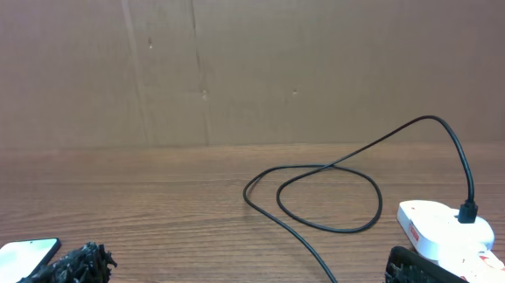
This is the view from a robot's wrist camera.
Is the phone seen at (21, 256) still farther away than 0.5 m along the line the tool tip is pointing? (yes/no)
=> no
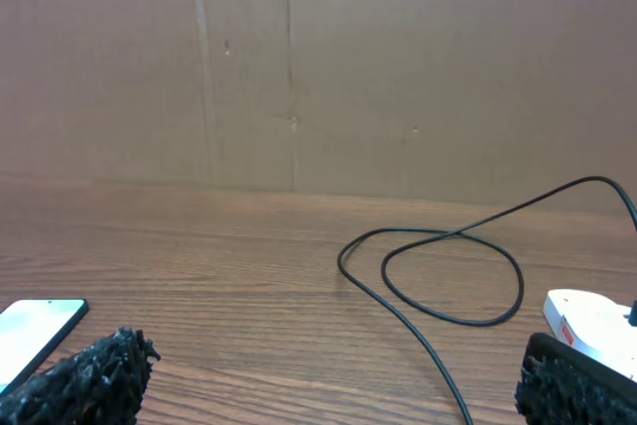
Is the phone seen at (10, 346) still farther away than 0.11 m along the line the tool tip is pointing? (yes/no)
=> yes
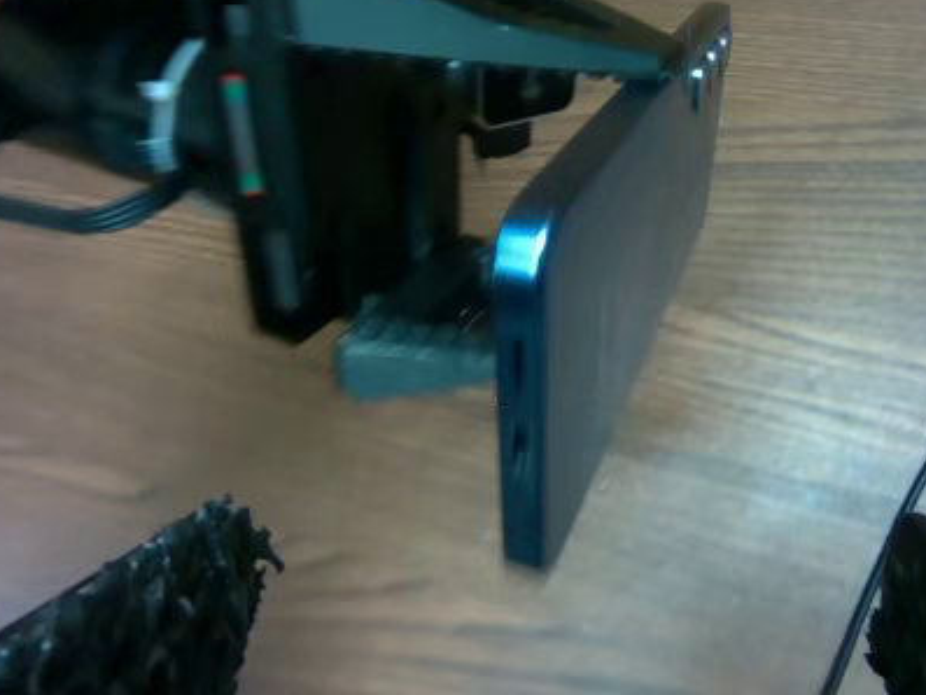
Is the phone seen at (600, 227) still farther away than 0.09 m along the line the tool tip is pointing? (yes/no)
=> no
